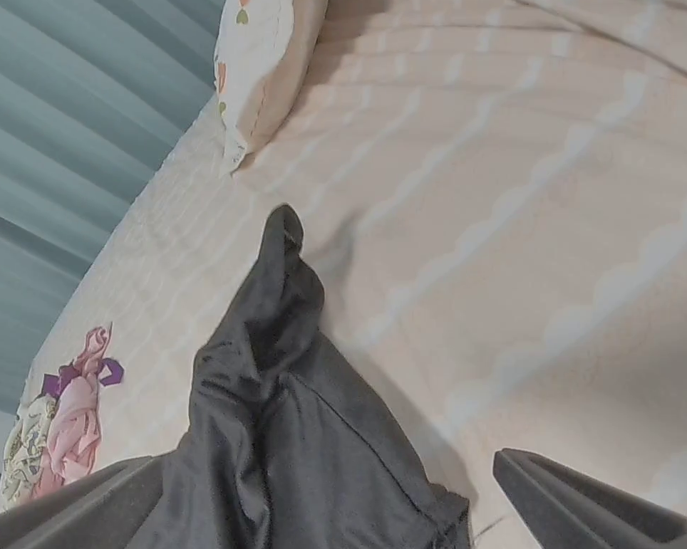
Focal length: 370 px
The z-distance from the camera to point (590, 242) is 162 mm.
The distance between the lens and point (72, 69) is 1046 mm.
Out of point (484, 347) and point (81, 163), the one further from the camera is point (81, 163).
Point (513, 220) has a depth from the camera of 197 mm.
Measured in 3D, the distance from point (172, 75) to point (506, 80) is 1377 mm.
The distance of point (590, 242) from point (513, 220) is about 45 mm.
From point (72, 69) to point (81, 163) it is 388 mm.
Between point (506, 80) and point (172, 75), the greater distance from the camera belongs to point (172, 75).
